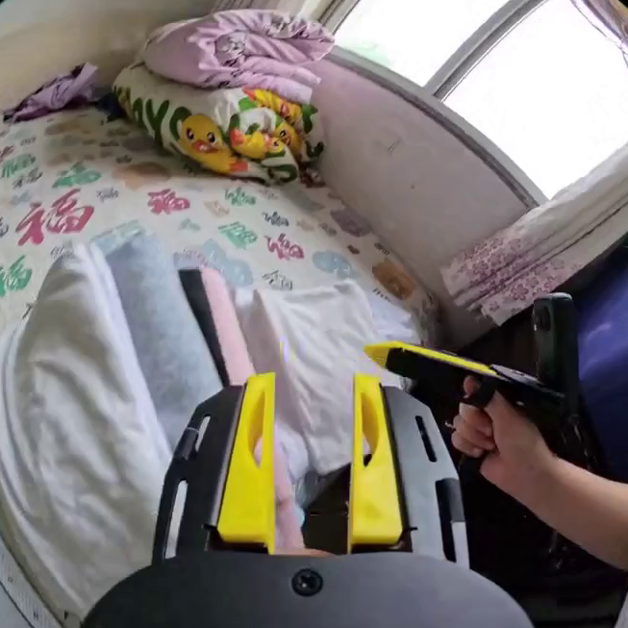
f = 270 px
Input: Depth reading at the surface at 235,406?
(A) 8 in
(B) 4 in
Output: B
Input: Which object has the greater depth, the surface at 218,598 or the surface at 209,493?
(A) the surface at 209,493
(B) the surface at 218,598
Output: A
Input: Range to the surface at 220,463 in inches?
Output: 3 in
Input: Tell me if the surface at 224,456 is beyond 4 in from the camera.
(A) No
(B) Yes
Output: A
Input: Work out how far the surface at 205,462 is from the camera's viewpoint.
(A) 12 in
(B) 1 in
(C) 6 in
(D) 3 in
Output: D
